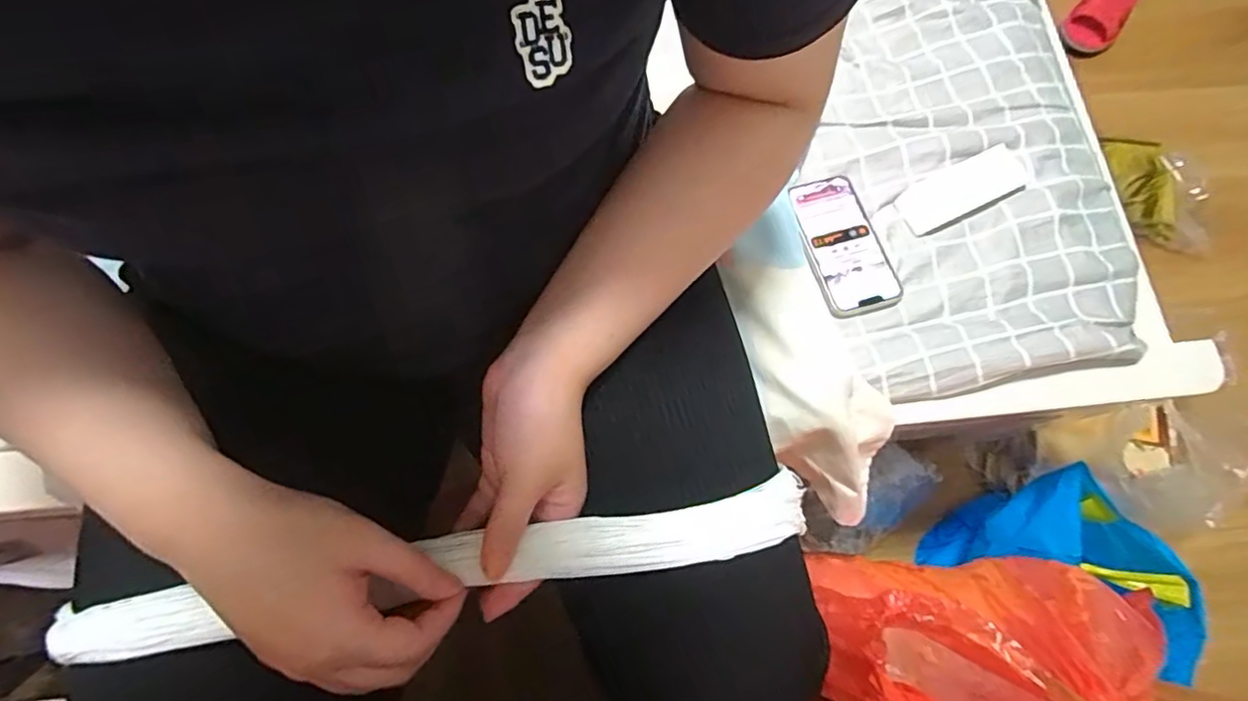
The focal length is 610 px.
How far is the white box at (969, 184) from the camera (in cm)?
61.7
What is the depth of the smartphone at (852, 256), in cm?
60.6
